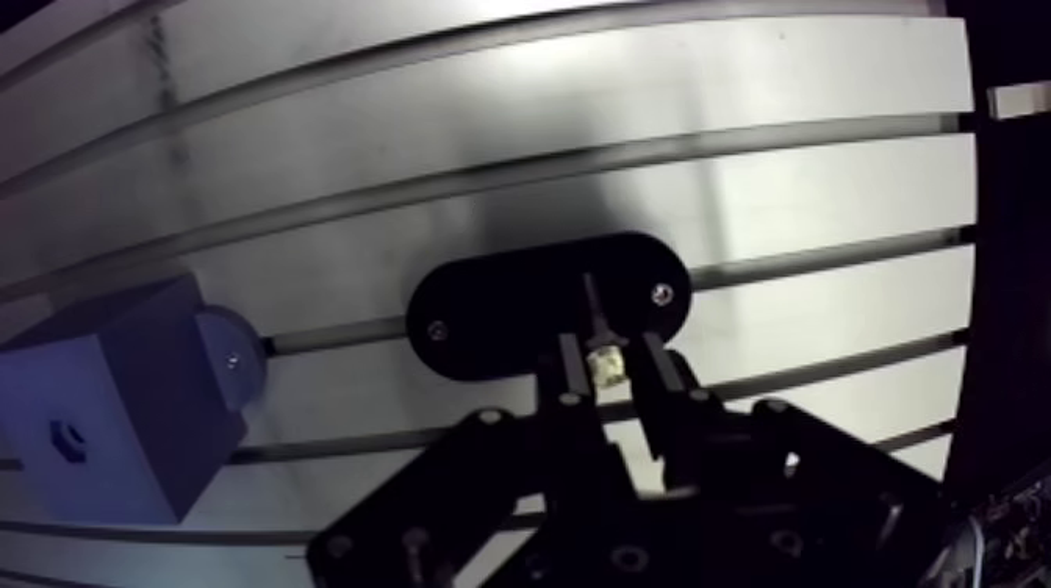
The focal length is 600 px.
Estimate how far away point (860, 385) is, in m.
0.231
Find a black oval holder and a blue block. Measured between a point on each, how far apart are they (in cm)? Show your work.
Black oval holder: at (516, 308), depth: about 21.0 cm
Blue block: at (108, 410), depth: about 16.6 cm
Gap across the image: about 14.0 cm
Depth gap = 21.0 - 16.6 = 4.4 cm
Distance = sqrt(gap across the image^2 + depth gap^2) = sqrt(14.0^2 + 4.4^2) = 14.7 cm
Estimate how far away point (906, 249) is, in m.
0.215
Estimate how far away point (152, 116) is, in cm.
20.4
